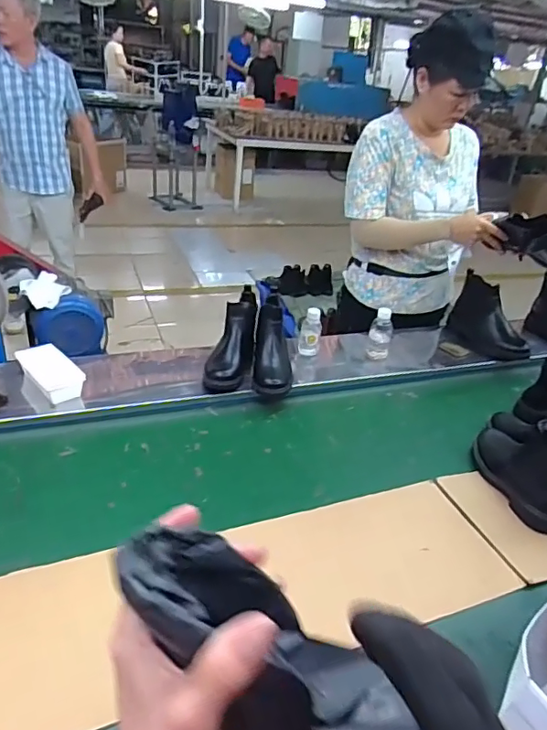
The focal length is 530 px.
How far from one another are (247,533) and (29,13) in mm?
2519

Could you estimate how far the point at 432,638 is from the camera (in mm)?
219

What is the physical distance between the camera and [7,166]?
2.503m

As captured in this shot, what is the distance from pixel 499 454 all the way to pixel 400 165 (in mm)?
814

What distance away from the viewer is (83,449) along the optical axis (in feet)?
3.237

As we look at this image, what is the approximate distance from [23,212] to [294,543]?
2384 millimetres

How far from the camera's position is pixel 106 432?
1.030 meters

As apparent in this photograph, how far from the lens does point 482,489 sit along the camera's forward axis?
1.006 meters

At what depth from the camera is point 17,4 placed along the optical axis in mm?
2240

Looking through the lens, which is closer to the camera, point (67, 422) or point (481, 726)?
point (481, 726)

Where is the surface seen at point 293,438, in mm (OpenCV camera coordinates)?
(41, 155, 1112)

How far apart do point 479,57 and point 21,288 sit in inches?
56.89

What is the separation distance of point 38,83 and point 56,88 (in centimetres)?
8.0

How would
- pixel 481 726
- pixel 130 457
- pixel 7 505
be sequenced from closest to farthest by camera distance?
pixel 481 726, pixel 7 505, pixel 130 457

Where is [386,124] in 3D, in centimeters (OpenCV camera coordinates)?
(29.9, -63.6, 139.6)

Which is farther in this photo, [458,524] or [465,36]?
[465,36]

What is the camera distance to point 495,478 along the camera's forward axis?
1011mm

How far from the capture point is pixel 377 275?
1.529m

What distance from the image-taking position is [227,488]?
971 millimetres

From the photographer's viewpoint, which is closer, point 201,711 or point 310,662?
point 201,711

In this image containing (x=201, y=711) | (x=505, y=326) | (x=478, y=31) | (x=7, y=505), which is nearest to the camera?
(x=201, y=711)

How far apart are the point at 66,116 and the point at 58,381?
199.5cm

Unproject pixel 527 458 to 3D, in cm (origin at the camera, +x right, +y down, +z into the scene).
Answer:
(46.9, 17.3, 97.4)
